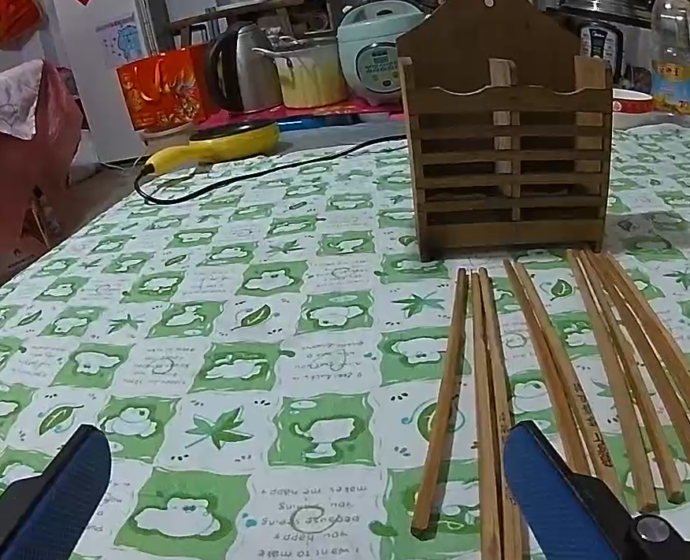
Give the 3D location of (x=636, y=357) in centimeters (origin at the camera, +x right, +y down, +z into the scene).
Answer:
(15.1, 3.8, 21.6)

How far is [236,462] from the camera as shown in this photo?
7.28 inches

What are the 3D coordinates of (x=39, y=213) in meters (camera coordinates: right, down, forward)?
(-1.240, -0.284, 1.687)

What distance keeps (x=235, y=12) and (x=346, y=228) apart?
198.9 centimetres

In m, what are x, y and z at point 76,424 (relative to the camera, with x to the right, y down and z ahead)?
(-0.133, 0.072, 0.207)

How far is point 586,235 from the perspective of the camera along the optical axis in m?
0.322

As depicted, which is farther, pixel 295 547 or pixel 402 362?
pixel 402 362

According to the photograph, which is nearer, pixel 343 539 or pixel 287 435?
pixel 343 539

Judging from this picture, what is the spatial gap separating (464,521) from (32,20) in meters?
3.207

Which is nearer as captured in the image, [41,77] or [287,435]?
[287,435]

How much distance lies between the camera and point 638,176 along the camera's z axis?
44.8 cm

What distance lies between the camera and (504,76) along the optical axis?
29.1 cm

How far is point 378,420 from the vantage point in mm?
203

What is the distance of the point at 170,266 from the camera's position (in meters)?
0.368

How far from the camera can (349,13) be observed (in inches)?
36.76

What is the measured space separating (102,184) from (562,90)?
2.491 m

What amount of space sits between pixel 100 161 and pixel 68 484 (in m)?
2.904

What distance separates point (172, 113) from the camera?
1.927m

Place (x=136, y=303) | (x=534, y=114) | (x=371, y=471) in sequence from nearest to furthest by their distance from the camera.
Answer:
(x=371, y=471)
(x=534, y=114)
(x=136, y=303)

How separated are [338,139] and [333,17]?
1.652 meters

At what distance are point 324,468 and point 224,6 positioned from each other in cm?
229.0

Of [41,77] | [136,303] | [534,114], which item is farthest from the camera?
[41,77]

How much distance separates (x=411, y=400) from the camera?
8.32 inches
